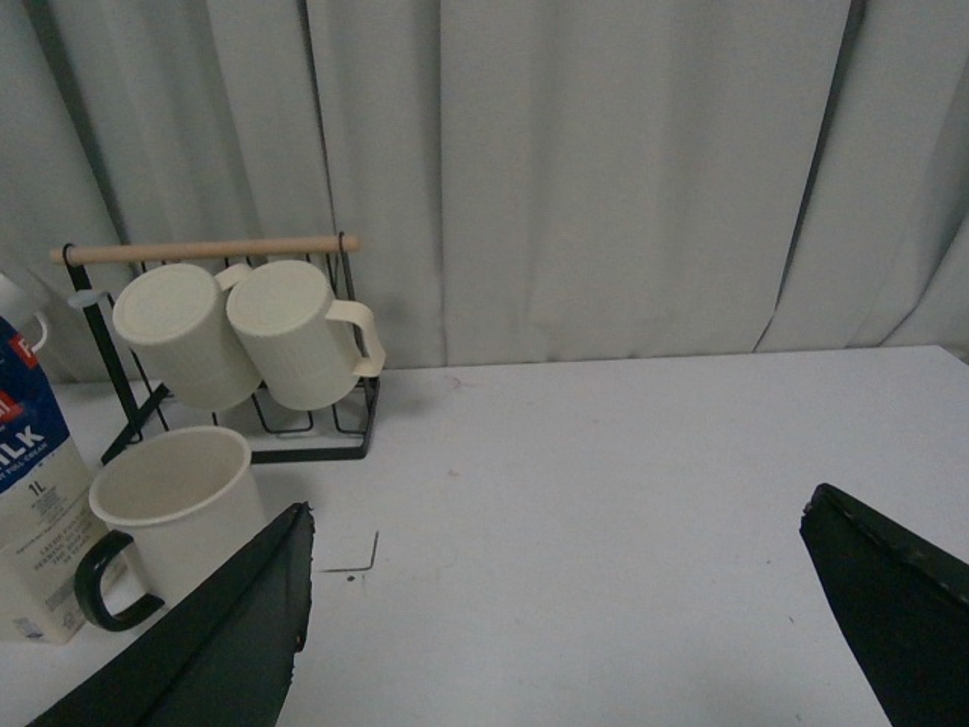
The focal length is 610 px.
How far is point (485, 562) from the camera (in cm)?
42.6
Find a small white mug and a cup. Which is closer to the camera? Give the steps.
Small white mug: at (291, 324), depth: about 42.5 cm
Cup: at (190, 521), depth: about 35.2 cm
Comparison: 35.2 < 42.5
Closer to the camera: cup
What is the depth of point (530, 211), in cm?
55.1
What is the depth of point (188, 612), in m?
0.073
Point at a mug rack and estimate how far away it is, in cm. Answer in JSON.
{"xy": [330, 250], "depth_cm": 48.7}
